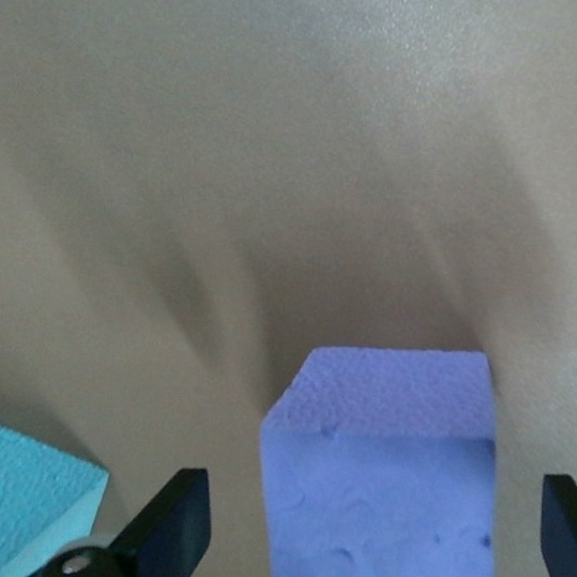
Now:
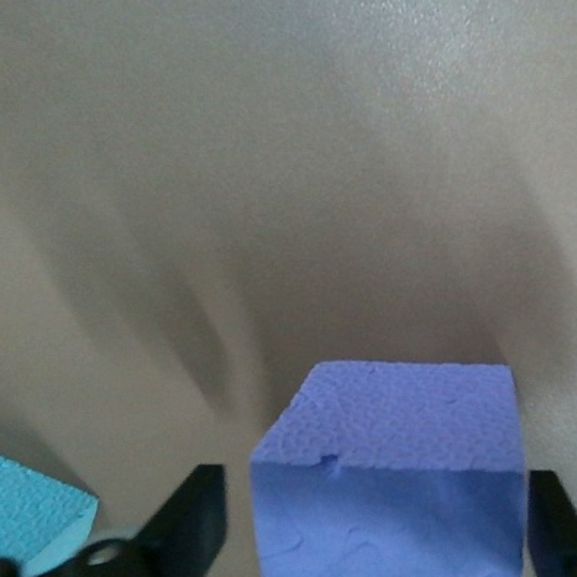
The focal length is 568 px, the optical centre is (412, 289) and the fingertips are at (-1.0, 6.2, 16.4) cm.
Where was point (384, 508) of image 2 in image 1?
[375, 470]
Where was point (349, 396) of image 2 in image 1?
[344, 377]
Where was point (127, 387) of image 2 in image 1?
[139, 367]
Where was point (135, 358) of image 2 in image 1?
[146, 341]
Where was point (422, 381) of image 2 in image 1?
[408, 365]
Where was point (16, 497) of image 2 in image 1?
[35, 469]
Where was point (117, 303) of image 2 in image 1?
[130, 291]
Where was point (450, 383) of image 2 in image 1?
[433, 367]
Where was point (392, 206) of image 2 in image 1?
[383, 209]
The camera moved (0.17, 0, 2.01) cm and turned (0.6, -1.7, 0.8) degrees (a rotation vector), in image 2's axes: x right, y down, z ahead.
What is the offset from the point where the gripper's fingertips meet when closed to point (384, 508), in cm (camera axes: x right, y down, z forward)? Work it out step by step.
Same point in image 1: (375, 470)
Lens distortion: small
With the camera's turn undone = (375, 470) rotated by (-0.6, 1.7, -0.8) degrees = (394, 477)
Shift in y = 477 - 508 = -31 px
Pixels from centre = 477 - 289 = 188 px
Depth = (focal length * move down - pixels from centre * move ahead) / shift = (568 * 0 - 188 * 2.01) / (-31) = (0 - 377.88) / (-31) = -377.88 / (-31) = 12.2 cm
Right of the camera = (x - centre x) * depth / focal length = (384 - 412) * 12.2 / 568 = -0.6 cm
Down from the camera = (y - centre y) * depth / focal length = (508 - 289) * 12.2 / 568 = 4.7 cm
Offset = (right, down, depth) - fingertips = (-0.6, 4.7, 12.2) - (-1.0, 6.2, 16.4) = (0.4, -1.5, -4.2) cm
Between the fingers? no
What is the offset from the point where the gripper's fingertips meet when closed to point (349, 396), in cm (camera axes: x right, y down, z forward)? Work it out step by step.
Same point in image 1: (344, 377)
Lens distortion: small
With the camera's turn undone = (344, 377) rotated by (-0.6, 1.7, -0.8) degrees = (362, 384)
Shift in x = 362 - 349 = 13 px
Pixels from centre = 362 - 412 = -50 px
Depth = (focal length * move right - pixels from centre * move ahead) / shift = (568 * 0.17 - (-50) * 2.01) / 13 = (96.56 - (-100.5)) / 13 = 197.06 / 13 = 15.2 cm
Right of the camera = (x - centre x) * depth / focal length = (349 - 412) * 15.2 / 568 = -1.7 cm
Down from the camera = (y - centre y) * depth / focal length = (396 - 289) * 15.2 / 568 = 2.9 cm
Offset = (right, down, depth) - fingertips = (-1.7, 2.9, 15.2) - (-1.0, 6.2, 16.4) = (-0.7, -3.3, -1.2) cm
Between the fingers? no
